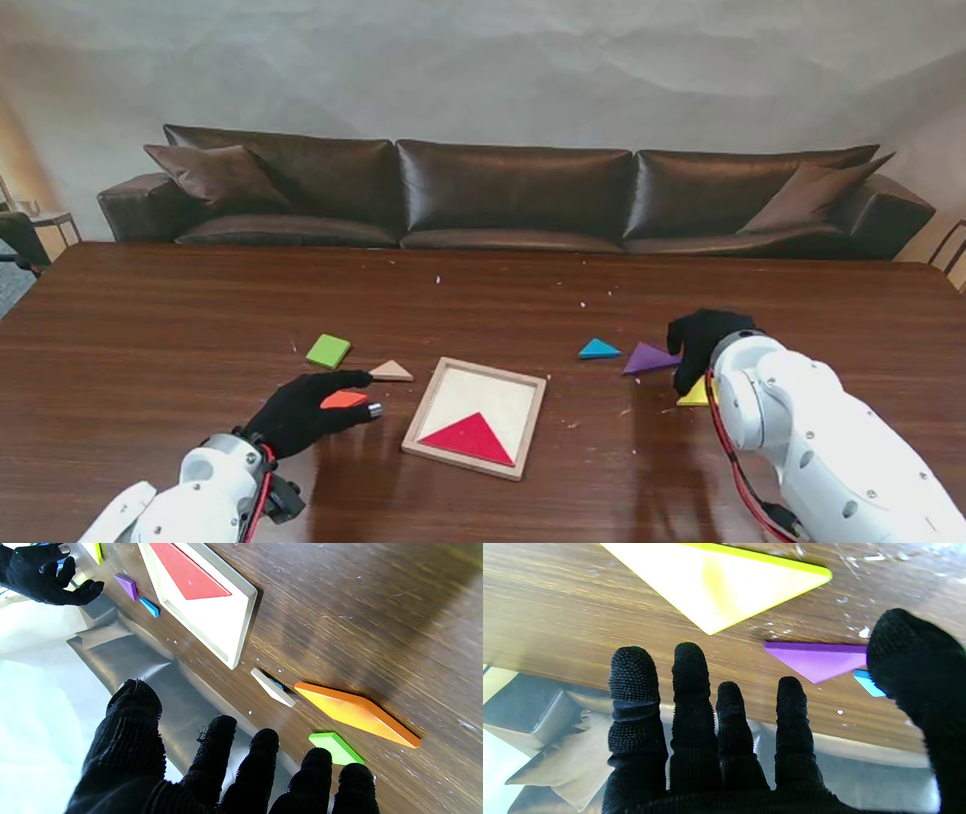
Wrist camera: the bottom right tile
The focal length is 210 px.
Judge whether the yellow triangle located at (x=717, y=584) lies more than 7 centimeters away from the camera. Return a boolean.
True
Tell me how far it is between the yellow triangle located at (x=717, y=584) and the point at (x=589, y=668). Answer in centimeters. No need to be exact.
26
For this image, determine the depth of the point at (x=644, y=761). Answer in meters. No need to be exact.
0.09
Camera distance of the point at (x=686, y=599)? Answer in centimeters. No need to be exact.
14
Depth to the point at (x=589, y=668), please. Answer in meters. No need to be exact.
0.30
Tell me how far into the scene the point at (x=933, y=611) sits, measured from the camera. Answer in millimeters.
120
